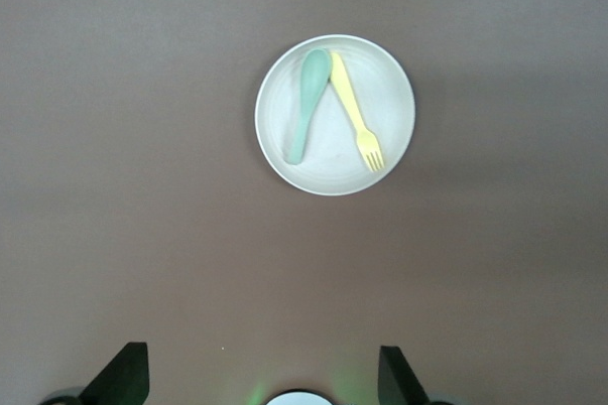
measured depth of the plate at pixel (386, 96):
497 mm
jaw alignment to the plate at pixel (386, 96):
right by 135 mm, up by 191 mm
